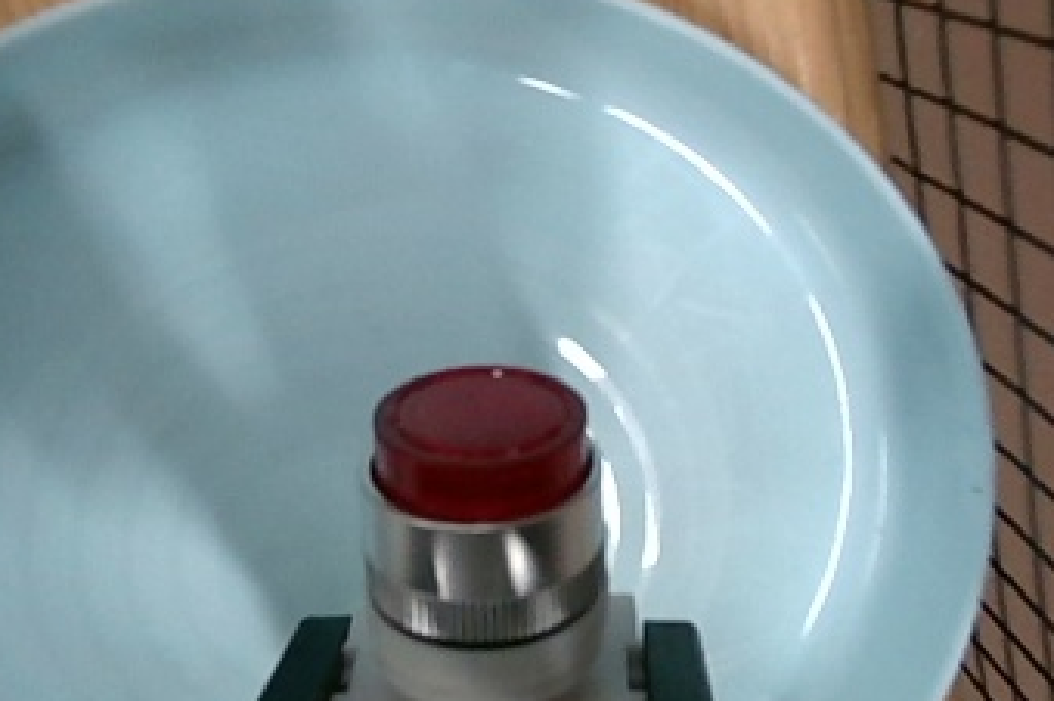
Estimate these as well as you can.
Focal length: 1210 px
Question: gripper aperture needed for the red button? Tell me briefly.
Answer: The red button: about 0.9 inches.

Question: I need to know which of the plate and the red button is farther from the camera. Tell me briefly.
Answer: The plate is further.

